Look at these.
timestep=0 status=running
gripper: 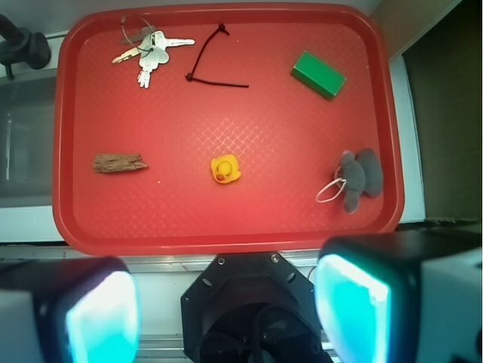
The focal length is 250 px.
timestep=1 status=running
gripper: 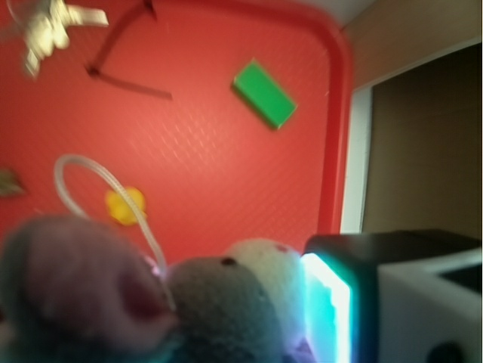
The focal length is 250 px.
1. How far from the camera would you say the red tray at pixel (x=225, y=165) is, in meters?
~0.251 m
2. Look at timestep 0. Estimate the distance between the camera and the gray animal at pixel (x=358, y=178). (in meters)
~0.293 m
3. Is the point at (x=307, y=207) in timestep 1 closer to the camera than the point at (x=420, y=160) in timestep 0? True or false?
true
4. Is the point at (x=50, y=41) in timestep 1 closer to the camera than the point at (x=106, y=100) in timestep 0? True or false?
true
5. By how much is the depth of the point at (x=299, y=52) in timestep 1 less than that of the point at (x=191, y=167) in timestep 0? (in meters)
0.047 m
